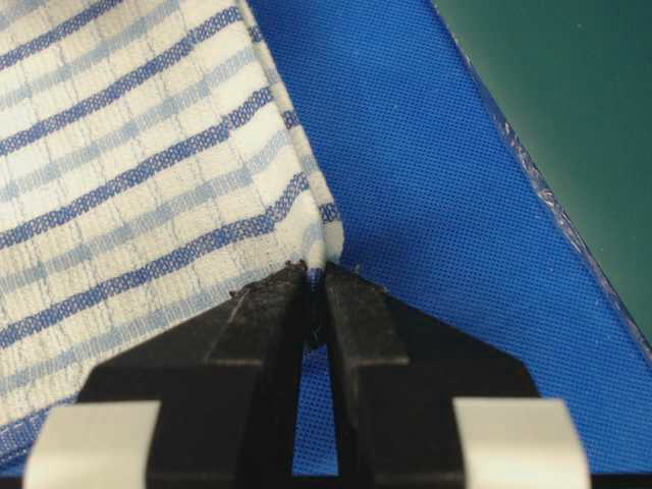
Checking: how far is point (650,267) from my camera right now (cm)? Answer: Around 18.4 cm
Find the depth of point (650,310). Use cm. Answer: Around 18.2 cm
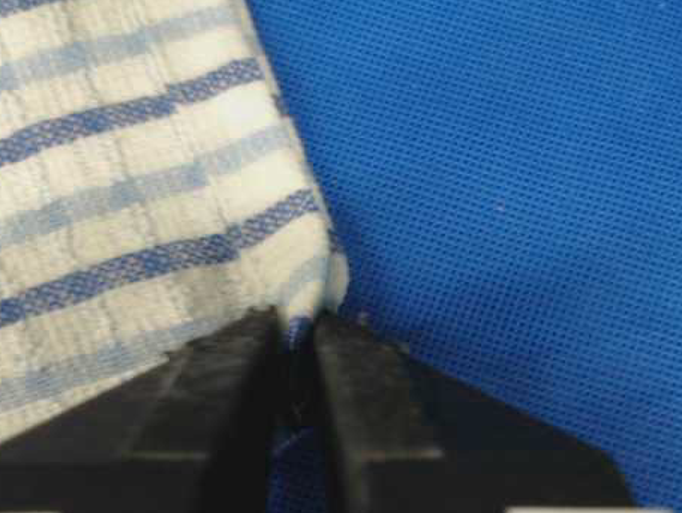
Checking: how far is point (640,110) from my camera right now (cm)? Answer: Around 18.1 cm
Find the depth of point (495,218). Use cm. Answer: Around 17.3 cm
